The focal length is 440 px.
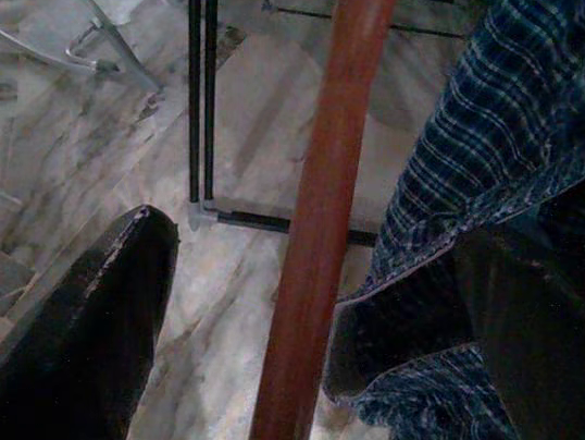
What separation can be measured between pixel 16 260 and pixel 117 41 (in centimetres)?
46.4

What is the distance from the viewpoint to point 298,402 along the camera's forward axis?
92 millimetres

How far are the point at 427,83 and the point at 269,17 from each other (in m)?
0.432

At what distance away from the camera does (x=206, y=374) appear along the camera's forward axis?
2.419 feet

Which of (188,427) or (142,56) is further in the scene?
(142,56)

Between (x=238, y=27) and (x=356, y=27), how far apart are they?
1.097m

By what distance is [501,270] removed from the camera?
0.281ft

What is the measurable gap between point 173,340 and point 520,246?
747mm

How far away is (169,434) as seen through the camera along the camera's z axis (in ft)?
2.273

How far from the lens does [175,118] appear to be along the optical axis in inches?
38.17

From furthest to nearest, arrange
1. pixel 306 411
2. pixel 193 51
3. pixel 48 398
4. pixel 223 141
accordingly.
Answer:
pixel 223 141
pixel 193 51
pixel 306 411
pixel 48 398

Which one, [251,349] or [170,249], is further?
[251,349]

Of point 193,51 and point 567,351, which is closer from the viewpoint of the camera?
point 567,351

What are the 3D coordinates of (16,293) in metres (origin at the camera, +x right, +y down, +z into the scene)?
(-0.499, 0.133, 0.775)

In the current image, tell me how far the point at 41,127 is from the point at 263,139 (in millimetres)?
478

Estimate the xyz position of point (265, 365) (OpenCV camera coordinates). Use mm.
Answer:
(-6, 32, 96)

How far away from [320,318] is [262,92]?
97.6 centimetres

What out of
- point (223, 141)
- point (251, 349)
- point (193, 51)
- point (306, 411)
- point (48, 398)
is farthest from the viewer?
point (223, 141)

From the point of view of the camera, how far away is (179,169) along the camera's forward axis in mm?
912

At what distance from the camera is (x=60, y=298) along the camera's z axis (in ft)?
0.208

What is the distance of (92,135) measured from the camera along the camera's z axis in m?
0.933

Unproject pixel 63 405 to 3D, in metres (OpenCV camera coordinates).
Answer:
(-0.031, 0.025, 0.058)

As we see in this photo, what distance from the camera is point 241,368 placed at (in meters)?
0.747
